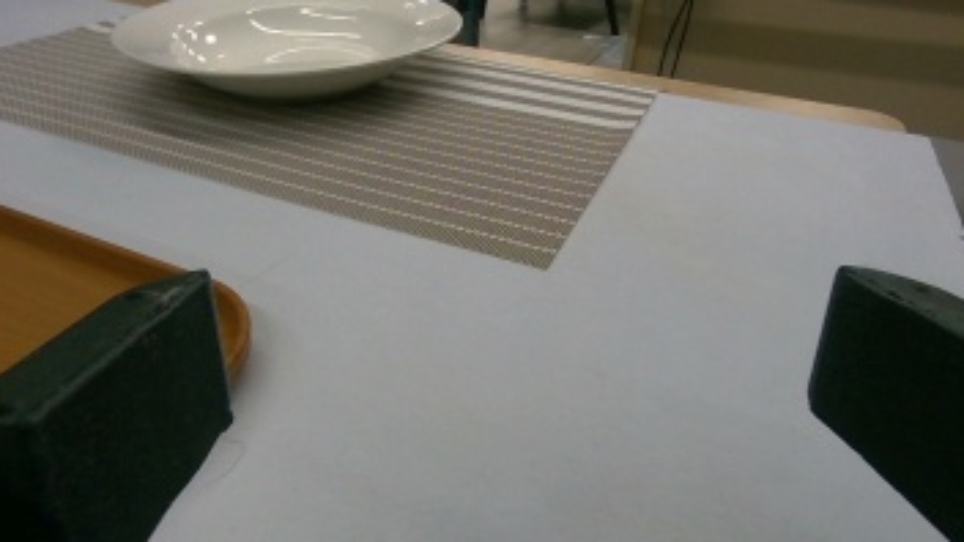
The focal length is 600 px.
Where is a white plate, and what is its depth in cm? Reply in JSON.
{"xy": [277, 39], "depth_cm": 43.3}
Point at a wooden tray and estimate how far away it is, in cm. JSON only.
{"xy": [4, 277], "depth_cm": 21.5}
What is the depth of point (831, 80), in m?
1.337
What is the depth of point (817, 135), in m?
0.339
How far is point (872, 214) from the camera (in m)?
0.269
